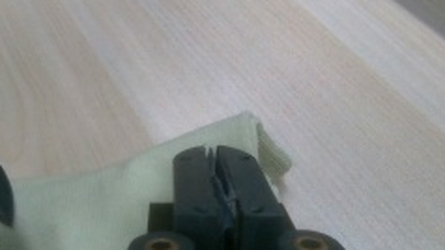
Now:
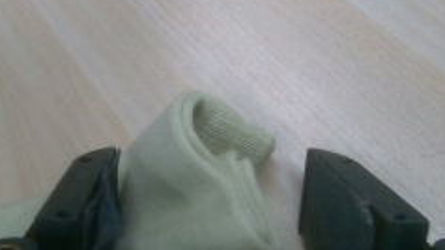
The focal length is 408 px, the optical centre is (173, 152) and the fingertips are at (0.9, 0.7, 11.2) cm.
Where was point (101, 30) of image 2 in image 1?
[132, 46]
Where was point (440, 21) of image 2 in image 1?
[424, 74]
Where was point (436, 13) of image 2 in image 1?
[421, 68]
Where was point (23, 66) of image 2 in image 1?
[56, 68]
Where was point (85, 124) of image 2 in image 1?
[109, 124]
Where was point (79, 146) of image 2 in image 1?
[103, 143]
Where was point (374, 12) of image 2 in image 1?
[371, 60]
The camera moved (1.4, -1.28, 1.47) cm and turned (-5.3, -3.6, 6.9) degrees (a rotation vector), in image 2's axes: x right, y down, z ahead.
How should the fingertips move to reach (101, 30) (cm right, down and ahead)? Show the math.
Match in image 1: (132, 46)
Lens distortion: small
Without the rotation = (132, 46) rotated by (5.3, 3.6, -6.9) degrees = (142, 10)
Disparity in x = 142 - 101 = 41 px
Pixels from centre = 142 - 173 = -31 px
Depth = (focal length × move right - pixels from centre × move ahead) / disparity = (408 × 1.4 - (-31) × 1.47) / 41 = (571.2 - (-45.57)) / 41 = 616.77 / 41 = 15.0 cm
Right of the camera = (x - centre x) × depth / focal length = (101 - 173) × 15.0 / 408 = -2.6 cm
Down from the camera = (y - centre y) × depth / focal length = (30 - 152) × 15.0 / 408 = -4.5 cm
Offset = (right, down, depth) - fingertips = (-2.6, -4.5, 15.0) - (0.9, 0.7, 11.2) = (-3.5, -5.2, 3.8) cm
Between the fingers? no
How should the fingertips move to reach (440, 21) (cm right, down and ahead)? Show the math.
Match in image 1: (424, 74)
Lens distortion: small
Without the rotation = (424, 74) rotated by (5.3, 3.6, -6.9) degrees = (454, -4)
Disparity in y = -4 - 21 = -25 px
Pixels from centre = -4 - 152 = -156 px
Depth = (focal length × move down - pixels from centre × move ahead) / disparity = (408 × (-1.28) - (-156) × 1.47) / (-25) = (-522.24 - (-229.32)) / (-25) = -292.92 / (-25) = 11.7 cm
Right of the camera = (x - centre x) × depth / focal length = (440 - 173) × 11.7 / 408 = 7.7 cm
Down from the camera = (y - centre y) × depth / focal length = (21 - 152) × 11.7 / 408 = -3.8 cm
Offset = (right, down, depth) - fingertips = (7.7, -3.8, 11.7) - (0.9, 0.7, 11.2) = (6.8, -4.5, 0.5) cm
Between the fingers? no
